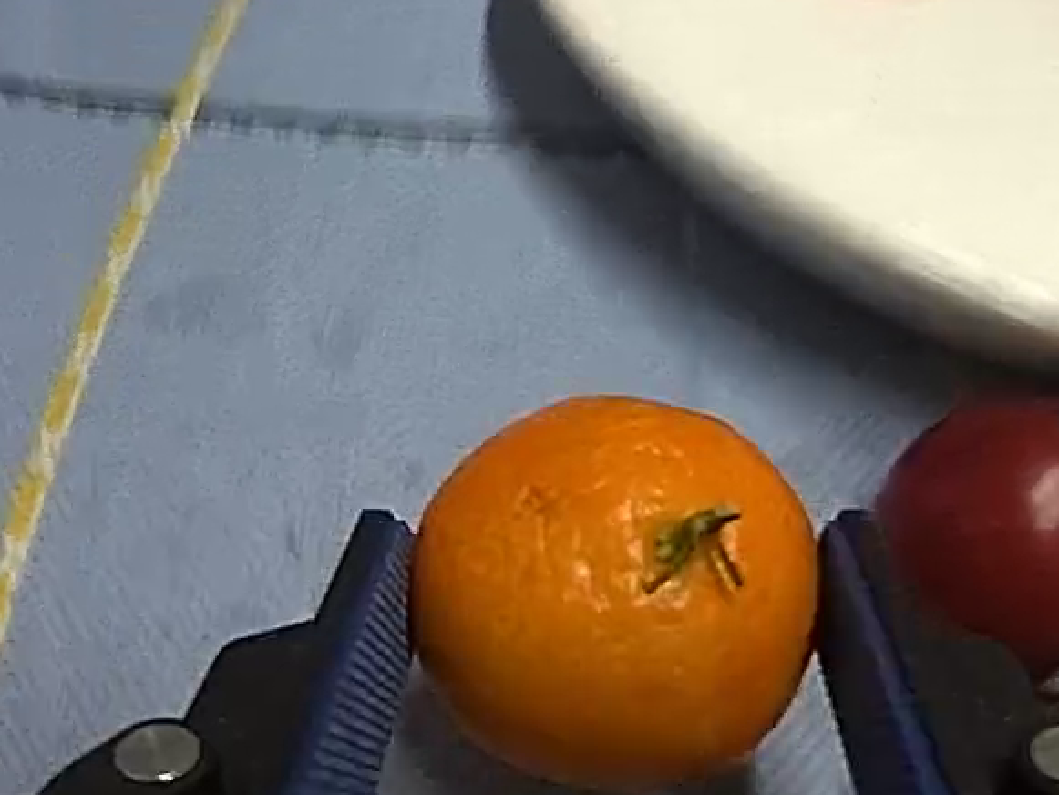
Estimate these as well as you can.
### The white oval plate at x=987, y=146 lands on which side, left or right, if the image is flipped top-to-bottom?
right

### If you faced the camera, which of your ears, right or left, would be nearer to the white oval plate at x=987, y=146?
left

